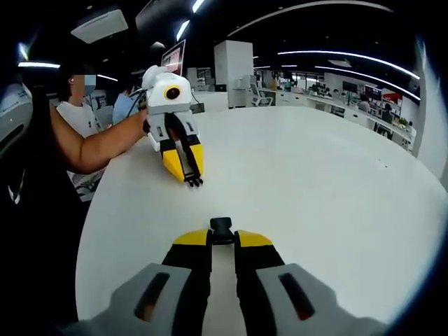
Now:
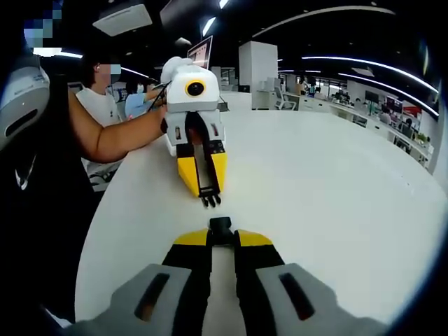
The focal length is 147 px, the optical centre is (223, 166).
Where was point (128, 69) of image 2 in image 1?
[106, 76]
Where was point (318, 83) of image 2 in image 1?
[294, 77]
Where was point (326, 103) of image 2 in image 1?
[303, 96]
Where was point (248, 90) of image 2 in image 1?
[225, 89]
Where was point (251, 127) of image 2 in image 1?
[226, 125]
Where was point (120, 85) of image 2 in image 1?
[98, 93]
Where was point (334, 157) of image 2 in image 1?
[307, 144]
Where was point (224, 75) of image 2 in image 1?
[200, 75]
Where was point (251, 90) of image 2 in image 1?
[228, 89]
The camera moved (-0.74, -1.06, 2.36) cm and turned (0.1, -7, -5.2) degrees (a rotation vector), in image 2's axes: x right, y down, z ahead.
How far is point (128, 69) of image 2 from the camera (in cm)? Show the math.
In image 1: (106, 76)
Lens distortion: too large to triangulate
Depth: about 388.7 cm
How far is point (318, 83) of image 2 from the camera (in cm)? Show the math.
In image 1: (294, 77)
Lens distortion: too large to triangulate
Depth: about 385.9 cm
